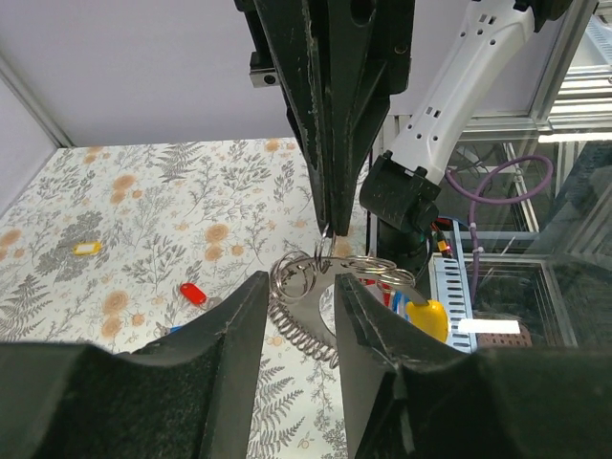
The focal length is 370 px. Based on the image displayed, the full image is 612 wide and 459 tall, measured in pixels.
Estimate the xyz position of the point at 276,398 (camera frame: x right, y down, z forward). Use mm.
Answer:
(-37, 192, 434)

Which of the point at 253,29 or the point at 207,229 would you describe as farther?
the point at 207,229

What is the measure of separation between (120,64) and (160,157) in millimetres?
188

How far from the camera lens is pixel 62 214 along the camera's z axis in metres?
0.696

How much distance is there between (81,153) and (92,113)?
3.63 inches

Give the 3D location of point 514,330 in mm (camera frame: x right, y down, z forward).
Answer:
(249, 116, 445)

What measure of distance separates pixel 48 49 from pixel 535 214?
0.918 metres

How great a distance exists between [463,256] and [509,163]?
216 millimetres

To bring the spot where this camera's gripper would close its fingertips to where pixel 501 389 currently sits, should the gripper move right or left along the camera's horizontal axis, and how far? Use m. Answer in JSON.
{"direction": "right", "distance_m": 0.020}

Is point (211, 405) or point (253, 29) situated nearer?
point (211, 405)

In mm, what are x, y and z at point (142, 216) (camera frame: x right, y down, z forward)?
(-295, -32, 660)

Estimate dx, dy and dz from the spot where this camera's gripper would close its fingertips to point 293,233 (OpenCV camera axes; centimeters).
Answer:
(-2.0, -1.9, 43.7)

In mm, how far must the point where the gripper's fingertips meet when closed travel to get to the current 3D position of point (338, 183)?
42

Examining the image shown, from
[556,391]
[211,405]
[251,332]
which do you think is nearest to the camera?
[556,391]

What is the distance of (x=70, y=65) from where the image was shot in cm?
73.3

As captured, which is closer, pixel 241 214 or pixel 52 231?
pixel 241 214

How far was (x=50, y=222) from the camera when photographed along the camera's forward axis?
0.687m

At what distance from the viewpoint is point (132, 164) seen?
2.505ft

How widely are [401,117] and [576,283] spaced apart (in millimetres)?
426

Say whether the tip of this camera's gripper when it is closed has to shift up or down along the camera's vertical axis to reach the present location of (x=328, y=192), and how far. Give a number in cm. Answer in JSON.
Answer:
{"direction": "up", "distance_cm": 3.5}

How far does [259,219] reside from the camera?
616mm

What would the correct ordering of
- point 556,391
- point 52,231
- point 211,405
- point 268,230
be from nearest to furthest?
point 556,391
point 211,405
point 268,230
point 52,231

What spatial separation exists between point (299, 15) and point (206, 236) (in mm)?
517

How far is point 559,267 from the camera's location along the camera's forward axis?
0.491 meters

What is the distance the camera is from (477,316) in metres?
0.461

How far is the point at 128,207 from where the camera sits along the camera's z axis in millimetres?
682

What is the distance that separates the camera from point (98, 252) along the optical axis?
0.621 m
